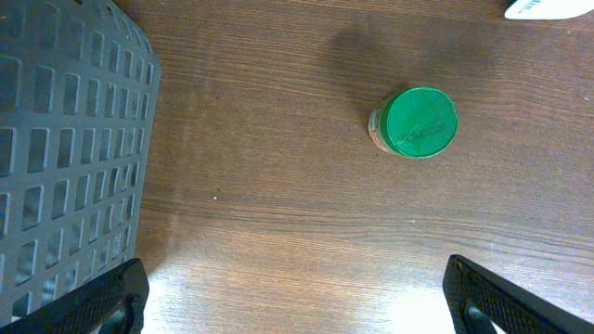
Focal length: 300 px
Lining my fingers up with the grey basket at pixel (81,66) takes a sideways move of 15 centimetres left.
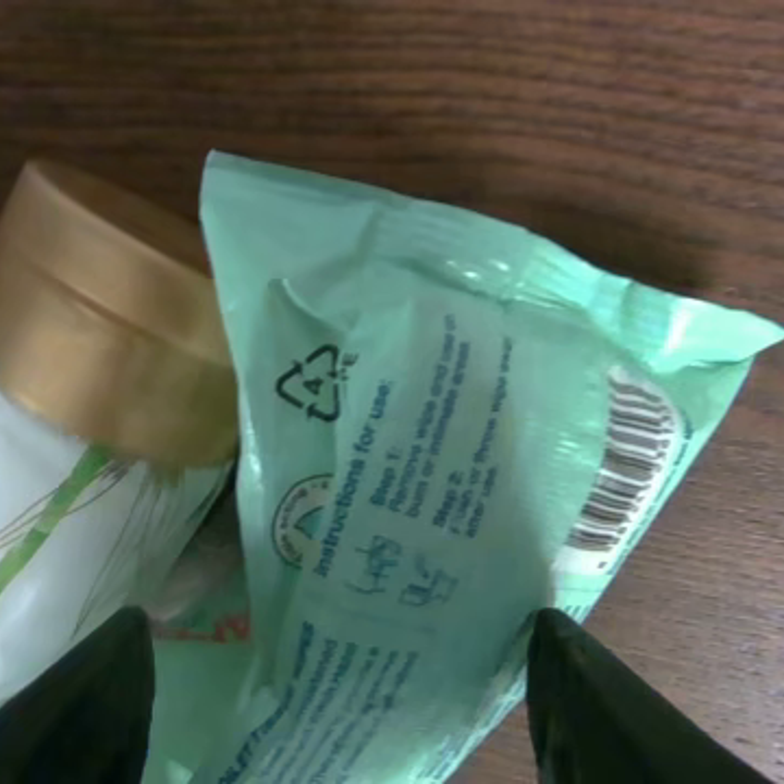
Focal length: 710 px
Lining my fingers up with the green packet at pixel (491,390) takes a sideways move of 2 centimetres right.
